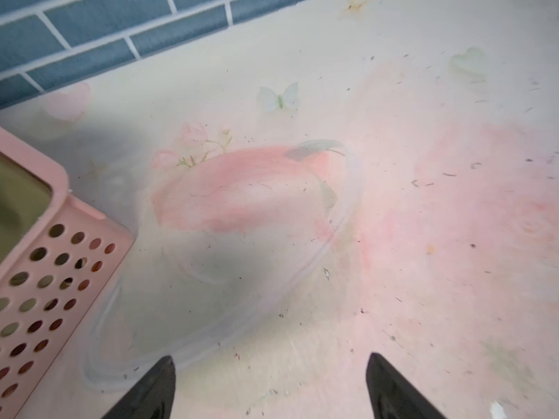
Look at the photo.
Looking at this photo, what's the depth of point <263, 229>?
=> From the viewpoint of this photo, point <263, 229> is 8.1 in away.
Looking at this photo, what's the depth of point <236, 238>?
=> From the viewpoint of this photo, point <236, 238> is 8.0 in away.
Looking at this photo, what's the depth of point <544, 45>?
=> From the viewpoint of this photo, point <544, 45> is 11.0 in away.
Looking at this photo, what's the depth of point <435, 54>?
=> From the viewpoint of this photo, point <435, 54> is 10.9 in away.
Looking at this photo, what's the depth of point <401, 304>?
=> From the viewpoint of this photo, point <401, 304> is 7.2 in away.
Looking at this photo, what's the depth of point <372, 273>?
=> From the viewpoint of this photo, point <372, 273> is 7.6 in away.
